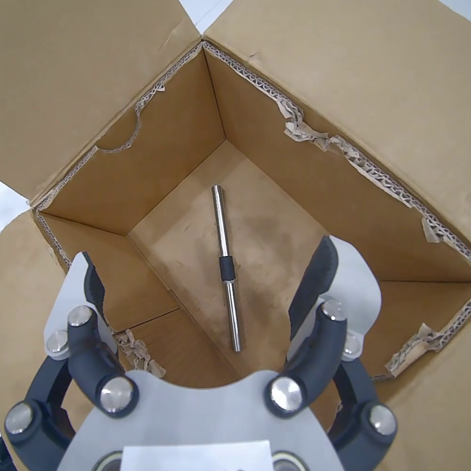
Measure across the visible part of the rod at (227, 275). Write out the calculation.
Physical size ≈ 23.0 cm
Edges: (215, 185), (238, 351)
Size in pixels = √((238 − 215)² + (351 − 185)²) = 168 px
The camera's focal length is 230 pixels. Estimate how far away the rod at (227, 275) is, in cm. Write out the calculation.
Depth = focal length × physical size / size in pixels = 230 × 23.0 / 168 = 31.5 cm
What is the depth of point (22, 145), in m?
0.189
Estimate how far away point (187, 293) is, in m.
0.331
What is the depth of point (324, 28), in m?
0.173
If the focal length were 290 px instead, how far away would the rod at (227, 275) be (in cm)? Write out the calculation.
Depth = focal length × physical size / size in pixels = 290 × 23.0 / 168 = 39.7 cm
